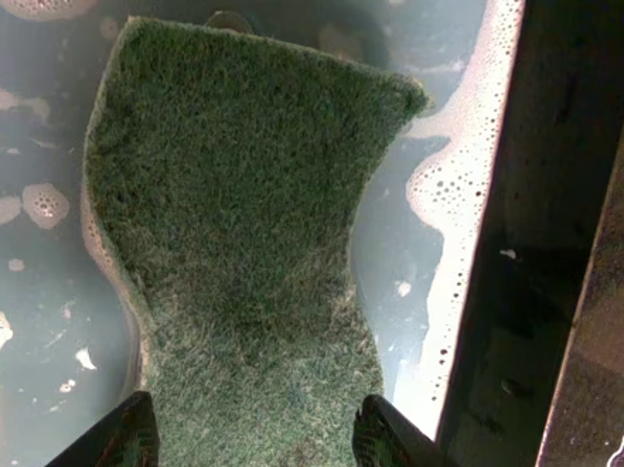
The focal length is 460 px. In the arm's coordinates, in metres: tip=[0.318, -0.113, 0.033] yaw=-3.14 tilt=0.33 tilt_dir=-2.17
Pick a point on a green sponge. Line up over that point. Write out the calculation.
Green sponge: at (245, 126)
Where the gripper would land: (231, 356)
Error right in the picture ~ 0.001 m
Error up in the picture ~ 0.060 m
Picture right, in the arm's axes = (cos(yaw), sin(yaw)) = (cos(-3.14), sin(-3.14)) = (-1.000, -0.002)
Picture up, in the arm's axes = (-sin(yaw), cos(yaw)) = (0.002, -1.000)
Move = error right * picture right + error up * picture up = 0.001 * (-1.000, -0.002) + 0.060 * (0.002, -1.000) = (-0.001, -0.060) m
Goal = tip + move = (0.318, -0.113) + (-0.001, -0.060) = (0.317, -0.173) m
Length of the move = sqrt((-0.001)**2 + (-0.060)**2) = 0.060 m
Lined up already (within 0.02 m)? 0.060 >= 0.02, so no
